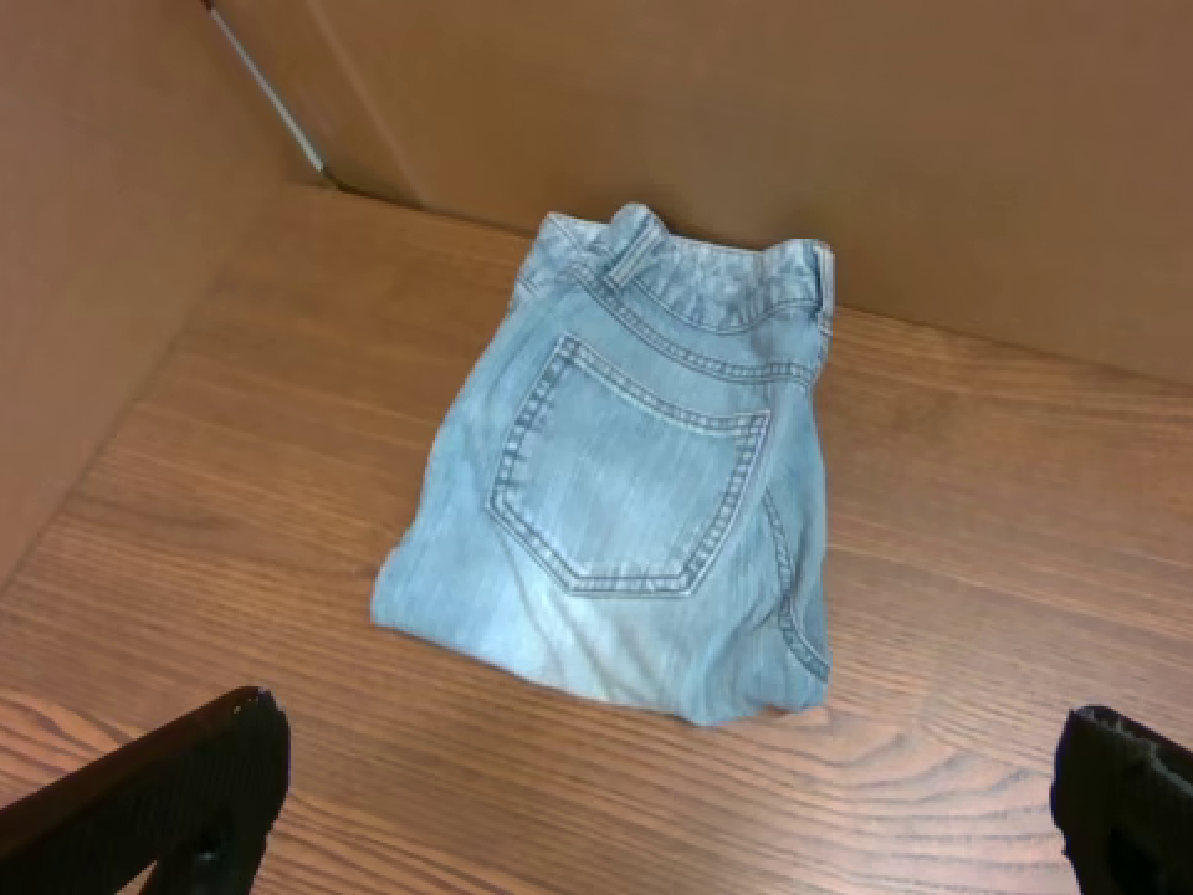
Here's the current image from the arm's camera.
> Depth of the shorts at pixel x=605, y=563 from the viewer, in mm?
406 mm
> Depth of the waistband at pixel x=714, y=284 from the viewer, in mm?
494 mm
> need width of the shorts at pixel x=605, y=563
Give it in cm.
20.6 cm
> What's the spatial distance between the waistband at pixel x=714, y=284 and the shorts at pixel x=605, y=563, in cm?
19.0 cm
